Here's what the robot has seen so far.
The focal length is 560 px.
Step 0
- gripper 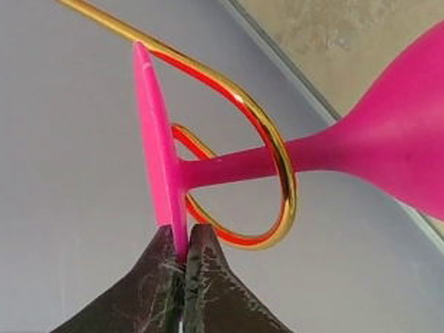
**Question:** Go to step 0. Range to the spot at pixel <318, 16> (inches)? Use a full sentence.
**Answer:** Relative to the camera, the spot at pixel <318, 16> sits at a depth of 18.6 in.

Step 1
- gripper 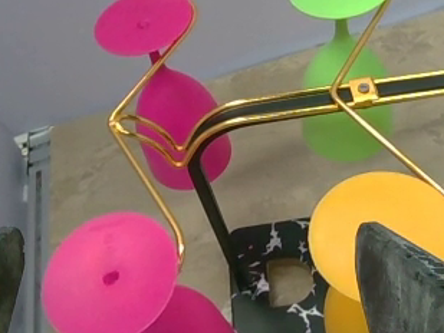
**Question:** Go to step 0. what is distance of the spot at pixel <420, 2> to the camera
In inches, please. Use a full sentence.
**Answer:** Seen from the camera, the spot at pixel <420, 2> lies at a depth of 15.7 in.

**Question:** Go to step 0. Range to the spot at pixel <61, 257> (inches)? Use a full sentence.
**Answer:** The estimated depth of the spot at pixel <61, 257> from the camera is 15.8 in.

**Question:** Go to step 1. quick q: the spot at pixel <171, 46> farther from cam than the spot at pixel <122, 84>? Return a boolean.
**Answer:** false

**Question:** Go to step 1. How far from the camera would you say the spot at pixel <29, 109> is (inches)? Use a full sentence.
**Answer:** The distance between the lens and the spot at pixel <29, 109> is 31.1 in.

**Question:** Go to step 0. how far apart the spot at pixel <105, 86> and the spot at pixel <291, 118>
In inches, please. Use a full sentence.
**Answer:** A string stretched from the spot at pixel <105, 86> to the spot at pixel <291, 118> would measure 7.1 in.

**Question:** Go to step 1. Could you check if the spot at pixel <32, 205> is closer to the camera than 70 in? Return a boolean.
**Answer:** true

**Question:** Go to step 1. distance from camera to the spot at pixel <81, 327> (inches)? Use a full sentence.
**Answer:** From where the picture was taken, the spot at pixel <81, 327> is about 11.1 in away.

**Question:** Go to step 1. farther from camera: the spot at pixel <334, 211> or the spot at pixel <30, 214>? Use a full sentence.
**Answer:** Between the spot at pixel <334, 211> and the spot at pixel <30, 214>, the object deeper in the scene is the spot at pixel <30, 214>.

